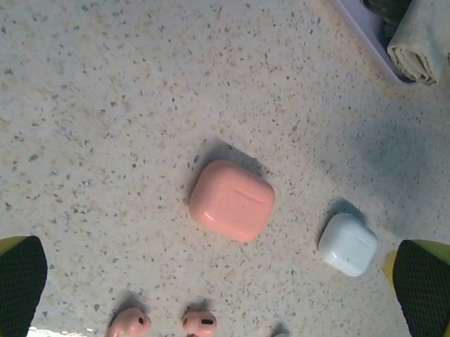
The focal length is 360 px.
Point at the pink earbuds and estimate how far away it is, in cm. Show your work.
Location: (129, 326)
Endpoints: (106, 332), (148, 316)
Size in the image = √((148 − 106)² + (332 − 316)²) = 45 px
Physical size ≈ 2.6 cm
Depth = focal length × physical size ÷ size in the image = 360 × 2.6 ÷ 45 = 20.8 cm
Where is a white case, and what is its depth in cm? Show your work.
Location: (347, 244)
Endpoints: (334, 268), (361, 222)
Size in the image = √((361 − 334)² + (268 − 222)²) = 53 px
Physical size ≈ 4.5 cm
Depth = focal length × physical size ÷ size in the image = 360 × 4.5 ÷ 53 = 30.6 cm
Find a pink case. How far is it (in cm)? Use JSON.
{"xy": [233, 199], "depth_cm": 22.5}
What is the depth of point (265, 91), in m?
0.255
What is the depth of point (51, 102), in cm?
18.5
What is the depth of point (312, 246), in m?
0.299
